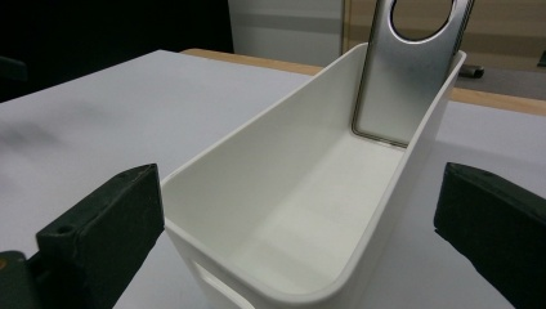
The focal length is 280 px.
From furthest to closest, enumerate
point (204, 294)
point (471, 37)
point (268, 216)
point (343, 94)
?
point (471, 37), point (343, 94), point (268, 216), point (204, 294)

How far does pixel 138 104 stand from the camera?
453 mm

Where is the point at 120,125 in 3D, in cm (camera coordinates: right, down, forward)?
(-21.8, -4.1, 39.9)

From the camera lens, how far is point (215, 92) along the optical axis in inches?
18.36

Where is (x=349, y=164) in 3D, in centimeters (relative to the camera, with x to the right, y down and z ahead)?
(7.7, 1.0, 28.0)

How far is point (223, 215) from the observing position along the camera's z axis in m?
0.18

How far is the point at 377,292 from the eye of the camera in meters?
0.18

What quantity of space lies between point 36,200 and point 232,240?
228 millimetres

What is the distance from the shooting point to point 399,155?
285 mm

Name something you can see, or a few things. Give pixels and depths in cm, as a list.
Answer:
- bin (258,148): 19.4 cm
- metal plate (406,83): 27.9 cm

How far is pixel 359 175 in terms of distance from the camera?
26.4 centimetres

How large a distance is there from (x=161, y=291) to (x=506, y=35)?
146.4 centimetres

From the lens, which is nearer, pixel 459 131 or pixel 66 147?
pixel 459 131

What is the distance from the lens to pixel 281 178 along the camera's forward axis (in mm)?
232

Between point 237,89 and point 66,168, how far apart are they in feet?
0.86

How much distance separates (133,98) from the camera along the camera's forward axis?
47.8cm

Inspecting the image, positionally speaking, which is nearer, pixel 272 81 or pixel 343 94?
pixel 343 94

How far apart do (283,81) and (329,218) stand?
305mm
